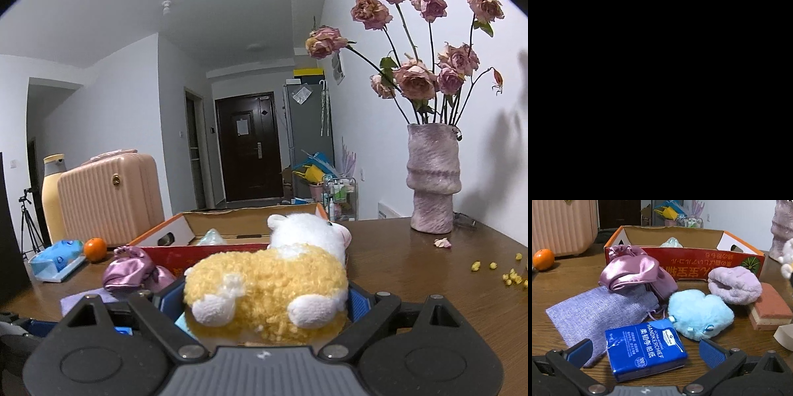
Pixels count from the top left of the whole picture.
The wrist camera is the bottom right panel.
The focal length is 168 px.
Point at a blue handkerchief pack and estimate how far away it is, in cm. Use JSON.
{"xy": [645, 349], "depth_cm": 15.8}
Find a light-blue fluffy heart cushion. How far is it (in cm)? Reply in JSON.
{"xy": [699, 313], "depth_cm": 18.7}
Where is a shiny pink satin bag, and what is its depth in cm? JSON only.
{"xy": [632, 271], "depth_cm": 21.5}
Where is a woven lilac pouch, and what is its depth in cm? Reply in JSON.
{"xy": [600, 309], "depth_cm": 19.5}
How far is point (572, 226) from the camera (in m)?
0.390
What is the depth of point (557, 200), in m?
0.343
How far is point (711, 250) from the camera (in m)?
0.277
